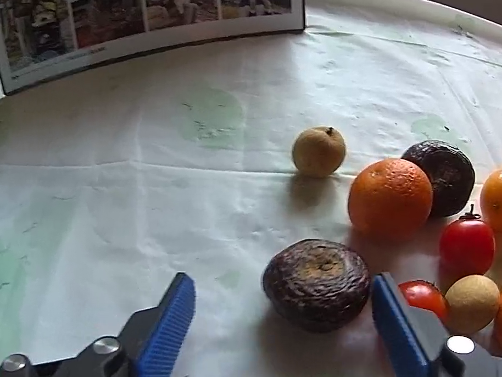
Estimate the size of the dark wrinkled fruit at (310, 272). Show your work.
Real size: about 3.6 cm
Endpoints: (292, 244), (345, 324)
Apparent size = sqrt((345 - 292)^2 + (324 - 244)^2) = 96 px
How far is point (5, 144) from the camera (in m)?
0.181
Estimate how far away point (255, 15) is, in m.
0.275
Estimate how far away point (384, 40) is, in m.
0.300
